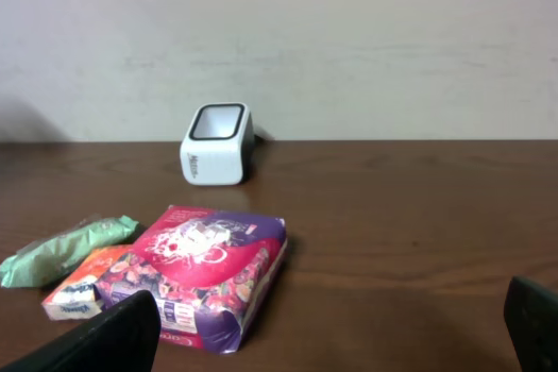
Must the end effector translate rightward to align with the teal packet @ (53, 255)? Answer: no
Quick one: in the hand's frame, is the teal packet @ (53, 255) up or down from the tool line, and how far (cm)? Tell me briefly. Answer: Move 12.3 cm down.
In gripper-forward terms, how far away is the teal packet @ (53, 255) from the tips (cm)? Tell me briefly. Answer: That'd be 20.0 cm.
